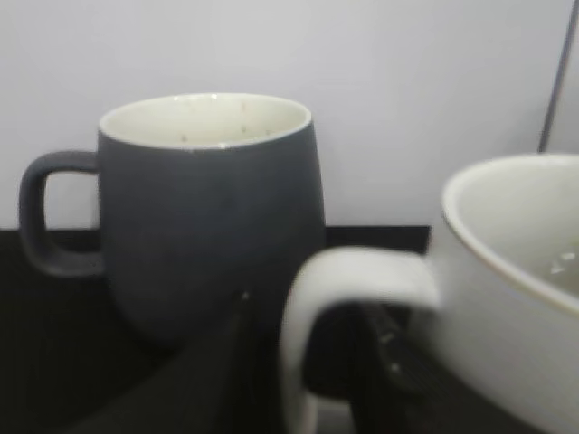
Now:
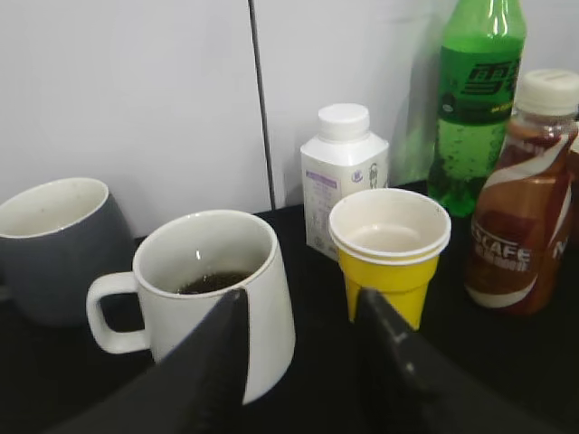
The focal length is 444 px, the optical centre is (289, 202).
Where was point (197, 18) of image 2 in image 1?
out of view
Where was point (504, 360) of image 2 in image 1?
out of view
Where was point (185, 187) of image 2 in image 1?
[391, 168]
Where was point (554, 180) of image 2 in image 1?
out of view
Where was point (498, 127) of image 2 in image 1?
out of view
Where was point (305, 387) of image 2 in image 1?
out of view
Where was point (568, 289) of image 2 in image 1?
out of view
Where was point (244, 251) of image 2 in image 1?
out of view
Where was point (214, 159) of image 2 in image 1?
[457, 127]
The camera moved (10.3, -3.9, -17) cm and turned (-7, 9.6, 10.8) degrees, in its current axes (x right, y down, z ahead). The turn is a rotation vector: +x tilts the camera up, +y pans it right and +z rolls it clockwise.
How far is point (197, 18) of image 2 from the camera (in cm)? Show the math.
Match in image 1: out of view, so can't triangulate
Depth by eye ≈ 33.8 cm
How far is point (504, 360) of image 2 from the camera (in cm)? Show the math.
Match in image 1: out of view, so can't triangulate
Depth by eye ≈ 26.9 cm
